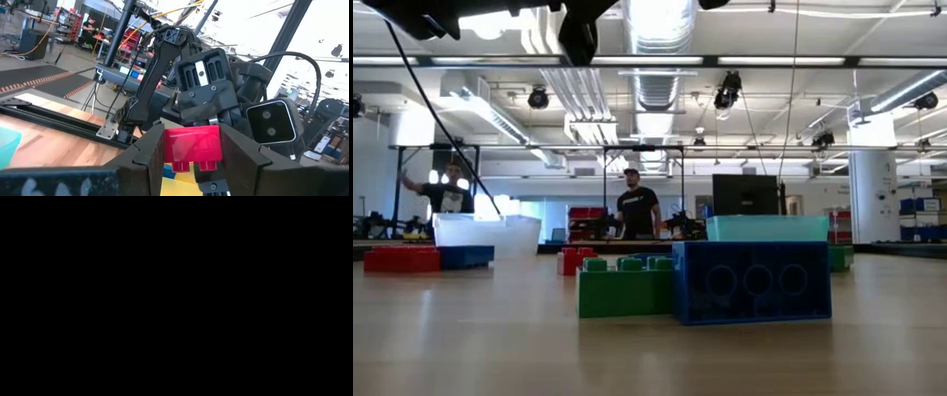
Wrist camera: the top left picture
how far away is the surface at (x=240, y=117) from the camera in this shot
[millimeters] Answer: ~186 mm
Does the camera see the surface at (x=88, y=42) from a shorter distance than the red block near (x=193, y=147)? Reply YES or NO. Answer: NO
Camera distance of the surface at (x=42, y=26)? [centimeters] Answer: ~346.8 cm
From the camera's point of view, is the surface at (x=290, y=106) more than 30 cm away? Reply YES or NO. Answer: NO
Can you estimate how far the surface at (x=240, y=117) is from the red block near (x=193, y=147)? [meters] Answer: ~0.104 m
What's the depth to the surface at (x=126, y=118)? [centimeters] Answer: ~54.4 cm
